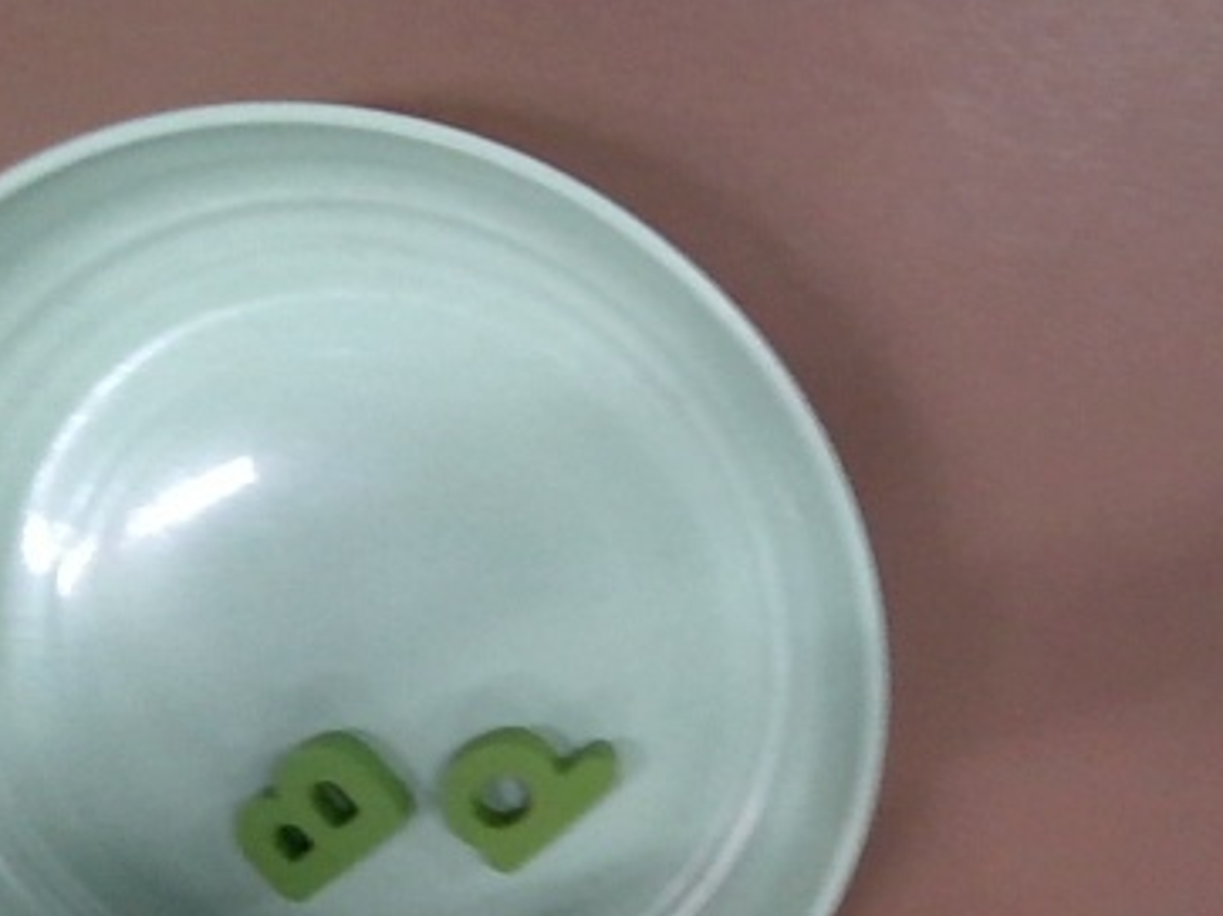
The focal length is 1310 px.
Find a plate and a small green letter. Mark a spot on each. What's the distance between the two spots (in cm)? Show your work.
Plate: pixel (282, 505), depth ≈ 24.6 cm
Small green letter: pixel (515, 792), depth ≈ 25.7 cm
Offset across the image ≈ 7.0 cm
Depth offset = 25.7 - 24.6 = 1.1 cm
Straight-line distance = √(offset across the image² + depth offset²) = √(7.0² + 1.1²) = 7.1 cm
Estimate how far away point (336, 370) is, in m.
0.24
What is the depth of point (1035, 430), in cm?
24.8
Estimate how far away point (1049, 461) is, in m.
0.25
